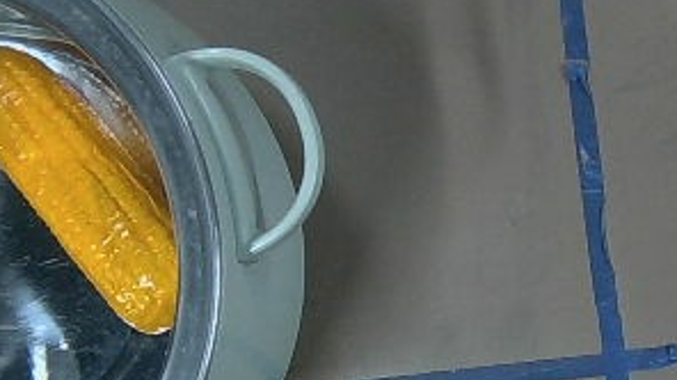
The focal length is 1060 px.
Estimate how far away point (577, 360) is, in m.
0.470
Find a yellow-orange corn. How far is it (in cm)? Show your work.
Location: (74, 181)
Edge pixels: (35, 214), (124, 146)
Size in the image = √((124 - 35)² + (214 - 146)²) = 112 px
Actual size ≈ 4.3 cm
Distance = focal length · actual size / size in the image = 1060 · 4.3 / 112 = 40.7 cm
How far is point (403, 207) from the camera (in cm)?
47.2
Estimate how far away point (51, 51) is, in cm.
40.8
